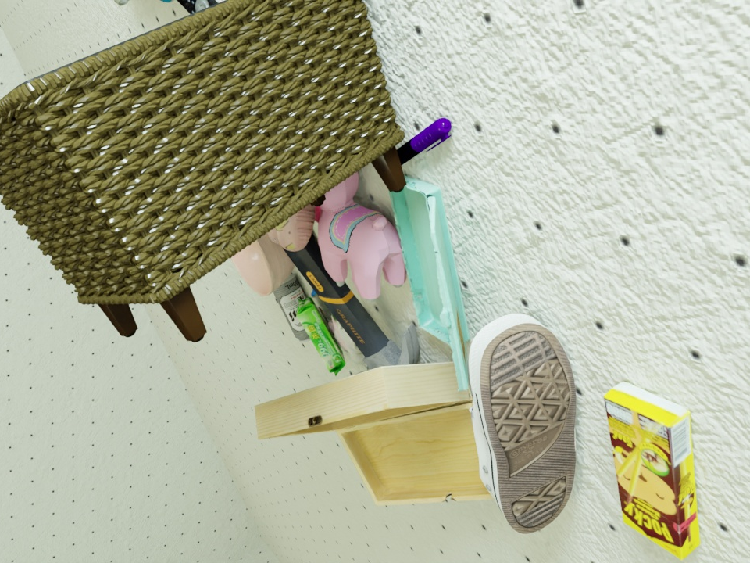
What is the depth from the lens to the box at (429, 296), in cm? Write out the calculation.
Opposite edges: (415, 178), (458, 388)
Actual span across the view ≈ 21.0 cm
Span in the image = √((458 − 415)² + (388 − 178)²) = 214 px
Focal length ≈ 720 px
Distance from the camera = focal length × actual span / span in the image = 720 × 21.0 / 214 = 70.7 cm
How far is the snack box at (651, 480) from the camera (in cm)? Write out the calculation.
Opposite edges: (644, 390), (670, 552)
Actual span across the view ≈ 13.4 cm
Span in the image = √((670 − 644)² + (552 − 390)²) = 164 px
Distance from the camera = focal length × actual span / span in the image = 720 × 13.4 / 164 = 58.8 cm
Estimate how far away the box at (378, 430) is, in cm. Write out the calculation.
Opposite edges: (258, 436), (472, 421)
Actual span across the view ≈ 25.8 cm
Span in the image = √((472 − 258)² + (436 − 421)²) = 215 px
Distance from the camera = focal length × actual span / span in the image = 720 × 25.8 / 215 = 86.4 cm
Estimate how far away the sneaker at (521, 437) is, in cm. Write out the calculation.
Opposite edges: (517, 314), (533, 531)
Actual span across the view ≈ 20.9 cm
Span in the image = √((533 − 517)² + (531 − 314)²) = 218 px
Distance from the camera = focal length × actual span / span in the image = 720 × 20.9 / 218 = 69.0 cm
